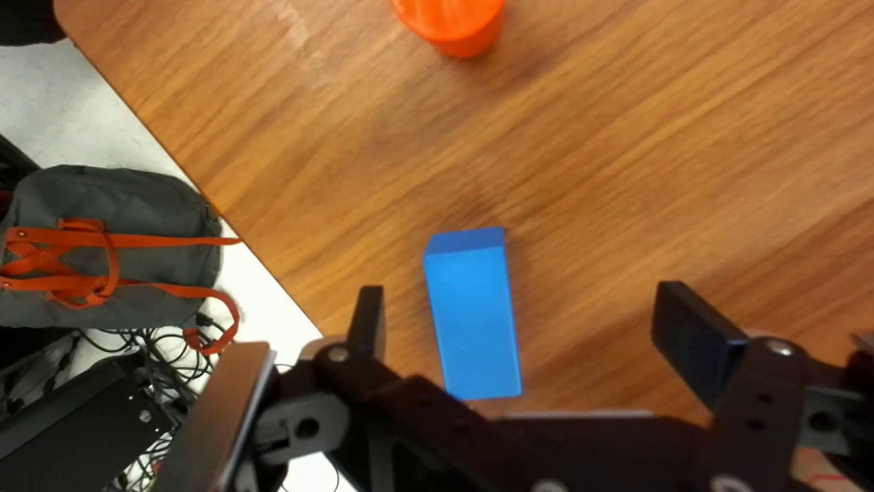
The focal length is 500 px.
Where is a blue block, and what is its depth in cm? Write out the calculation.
Location: (474, 322)
Opposite edges: (461, 231), (482, 399)
Apparent span = sqrt((482 - 461)**2 + (399 - 231)**2) = 169 px
Physical span ~ 6.4 cm
Distance = focal length * physical span / apparent span = 500 * 6.4 / 169 = 18.9 cm
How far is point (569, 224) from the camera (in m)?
0.199
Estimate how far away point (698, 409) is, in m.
0.214
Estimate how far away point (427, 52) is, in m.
0.188
